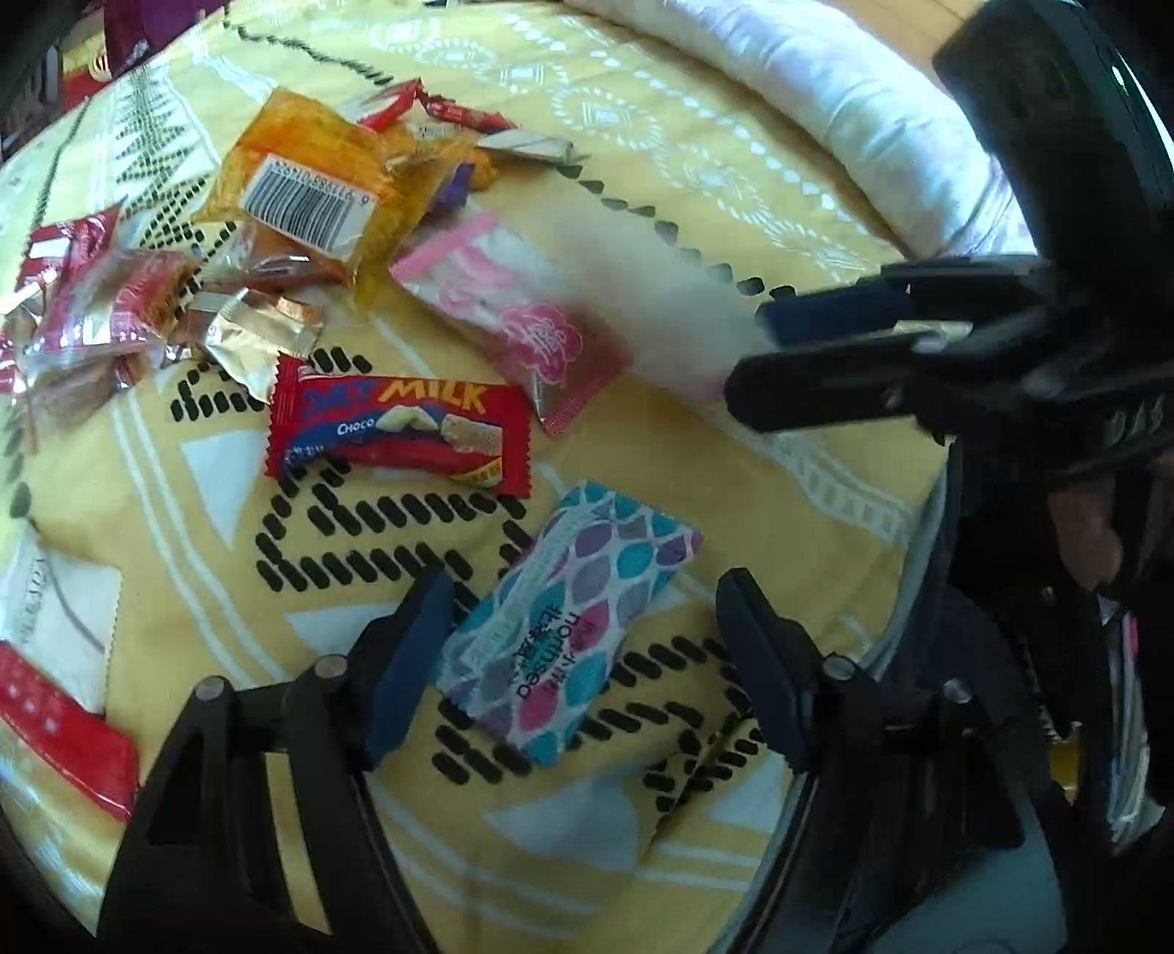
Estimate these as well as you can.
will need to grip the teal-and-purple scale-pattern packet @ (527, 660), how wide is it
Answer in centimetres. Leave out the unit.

3

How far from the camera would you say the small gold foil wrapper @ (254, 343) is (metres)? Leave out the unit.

0.11

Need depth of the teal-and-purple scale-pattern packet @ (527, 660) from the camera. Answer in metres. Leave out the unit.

0.10

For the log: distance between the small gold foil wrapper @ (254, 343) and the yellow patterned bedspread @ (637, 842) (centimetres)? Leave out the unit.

18

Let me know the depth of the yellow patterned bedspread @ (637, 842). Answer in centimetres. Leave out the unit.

9

